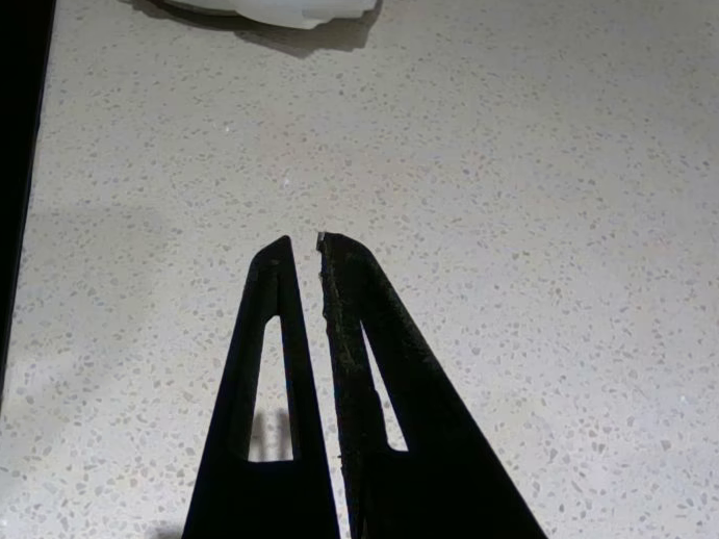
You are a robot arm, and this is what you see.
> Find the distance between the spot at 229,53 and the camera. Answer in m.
0.410 metres.
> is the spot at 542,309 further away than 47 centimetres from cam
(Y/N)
N.
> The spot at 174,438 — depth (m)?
0.281 metres.
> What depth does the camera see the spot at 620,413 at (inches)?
12.3 inches.
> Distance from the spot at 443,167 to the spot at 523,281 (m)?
0.078 metres.
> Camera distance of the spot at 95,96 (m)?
0.382 metres.
